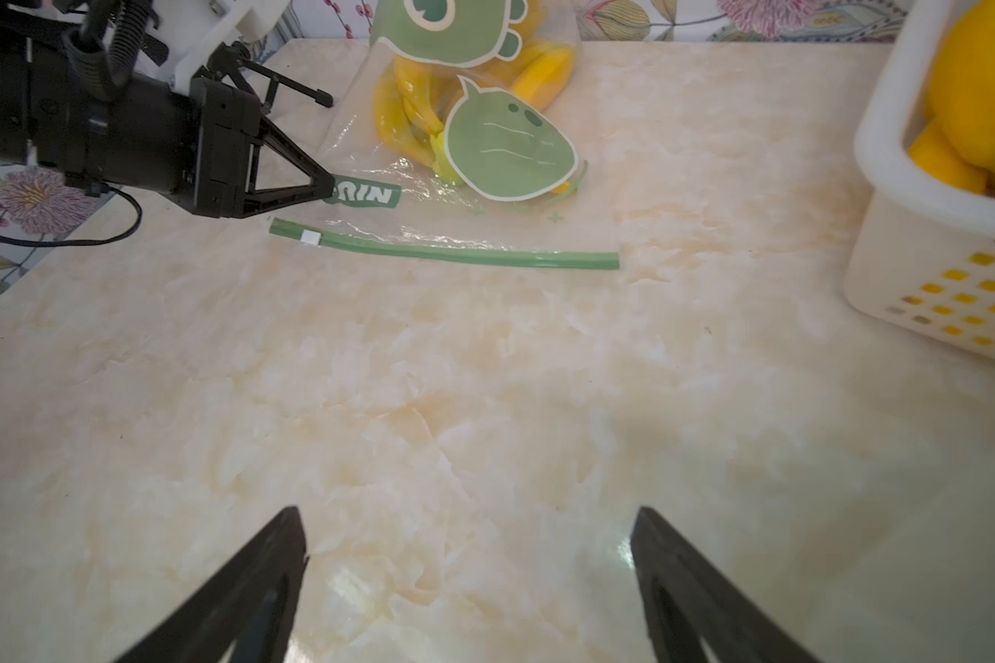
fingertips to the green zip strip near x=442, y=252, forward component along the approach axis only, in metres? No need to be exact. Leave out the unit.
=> 0.25
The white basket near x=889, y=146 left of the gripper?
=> No.
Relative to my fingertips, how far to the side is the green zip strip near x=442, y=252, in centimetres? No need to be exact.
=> left: 3
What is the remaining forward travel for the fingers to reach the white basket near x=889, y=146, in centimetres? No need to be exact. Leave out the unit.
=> 10
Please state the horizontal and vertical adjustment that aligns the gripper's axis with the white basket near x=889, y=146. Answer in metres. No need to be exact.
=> right: 0.16, up: 0.08
